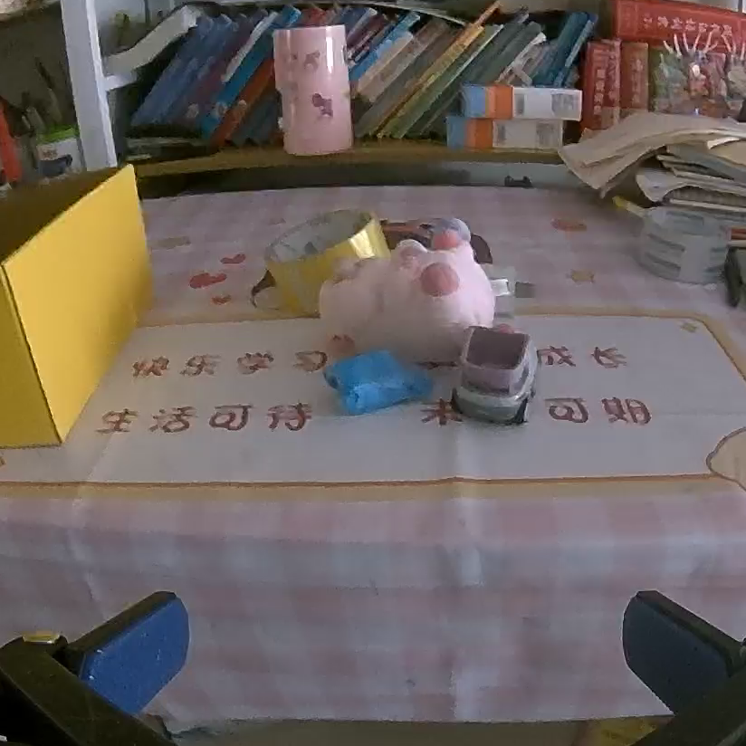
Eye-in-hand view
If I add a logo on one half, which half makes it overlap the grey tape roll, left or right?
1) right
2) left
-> 1
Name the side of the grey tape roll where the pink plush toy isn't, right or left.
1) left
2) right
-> 2
